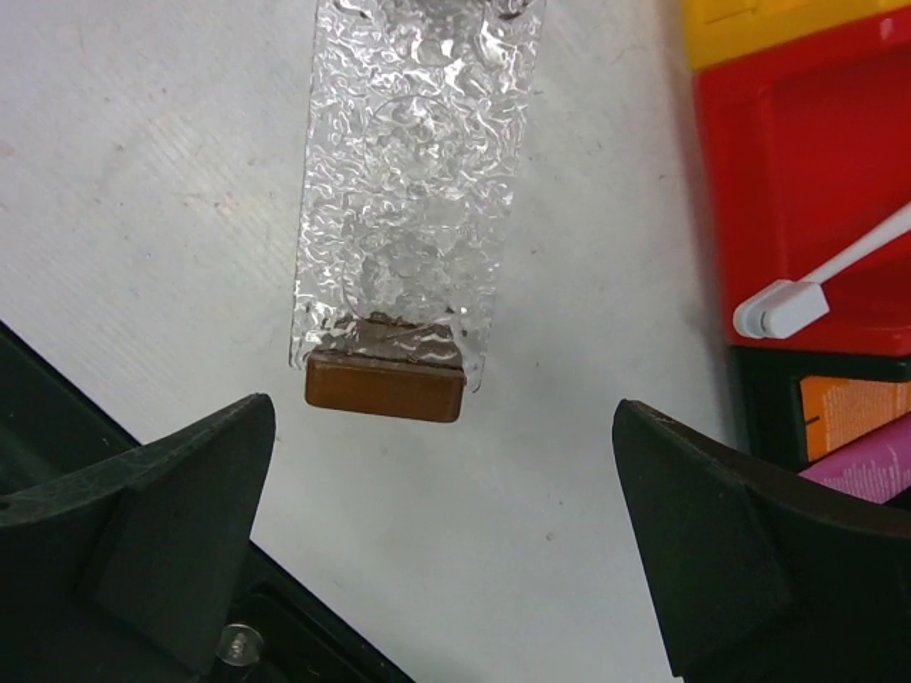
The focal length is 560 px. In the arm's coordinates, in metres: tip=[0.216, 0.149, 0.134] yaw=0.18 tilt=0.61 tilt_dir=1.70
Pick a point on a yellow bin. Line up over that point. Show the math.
Yellow bin: pixel (726, 29)
Going straight down, the gripper lands at: (438, 344)
Error right in the image ≈ 0.109 m
Error up in the image ≈ 0.116 m
Image right, in the arm's axes = (cos(yaw), sin(yaw)) = (cos(0.18), sin(0.18)) = (0.984, 0.179)
Image up, in the arm's axes = (-sin(yaw), cos(yaw)) = (-0.179, 0.984)
Move = error right · image right + error up · image up = 0.109 · (0.984, 0.179) + 0.116 · (-0.179, 0.984) = (0.086, 0.134) m
New position = tip + move = (0.216, 0.149) + (0.086, 0.134) = (0.302, 0.283) m
Length of the move = √(0.086² + 0.134²) = 0.159 m
Lined up before the move (within 0.02 m)? 0.159 ≥ 0.02, so no
